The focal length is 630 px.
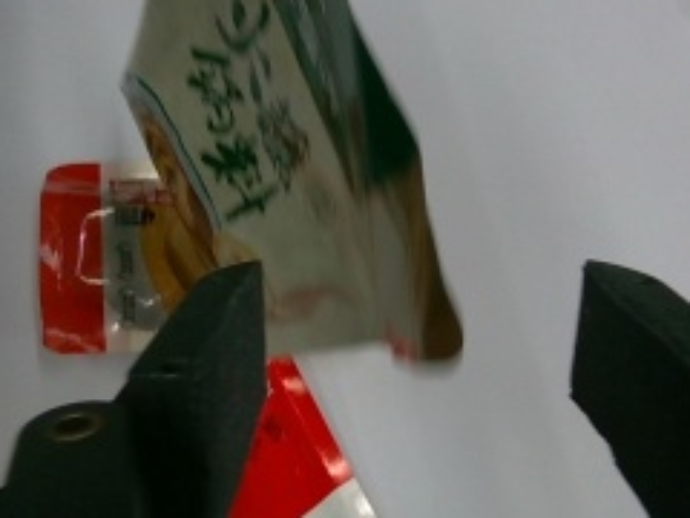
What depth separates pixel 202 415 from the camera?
7.2 centimetres

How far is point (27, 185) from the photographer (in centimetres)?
26.7

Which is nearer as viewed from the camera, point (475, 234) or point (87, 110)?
point (87, 110)

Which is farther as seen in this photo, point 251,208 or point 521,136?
point 521,136

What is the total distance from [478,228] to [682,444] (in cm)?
25.4

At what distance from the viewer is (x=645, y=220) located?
353mm

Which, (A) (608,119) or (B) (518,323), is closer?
(B) (518,323)

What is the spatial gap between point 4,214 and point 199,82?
0.477 ft

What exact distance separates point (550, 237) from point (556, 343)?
0.192ft

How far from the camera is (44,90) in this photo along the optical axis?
0.28m

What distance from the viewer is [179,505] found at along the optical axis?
0.240 ft

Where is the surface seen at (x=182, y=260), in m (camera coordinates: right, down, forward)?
(-0.064, 0.001, 0.251)

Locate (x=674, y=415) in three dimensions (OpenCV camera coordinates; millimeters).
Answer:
(40, 19, 73)

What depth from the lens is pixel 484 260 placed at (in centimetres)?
31.5

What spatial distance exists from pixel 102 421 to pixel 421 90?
0.30 meters

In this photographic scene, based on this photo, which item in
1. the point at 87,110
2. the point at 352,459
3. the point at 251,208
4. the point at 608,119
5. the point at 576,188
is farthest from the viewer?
the point at 608,119

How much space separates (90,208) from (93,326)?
4.7 cm

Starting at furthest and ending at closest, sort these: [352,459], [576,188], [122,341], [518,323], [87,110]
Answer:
[576,188] > [518,323] > [87,110] > [352,459] > [122,341]

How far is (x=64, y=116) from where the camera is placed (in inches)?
11.11

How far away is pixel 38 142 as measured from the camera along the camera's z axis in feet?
0.90

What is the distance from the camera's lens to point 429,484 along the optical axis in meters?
0.27

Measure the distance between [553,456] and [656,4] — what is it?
12.71 inches

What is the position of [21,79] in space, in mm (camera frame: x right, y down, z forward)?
(-143, -80, 283)
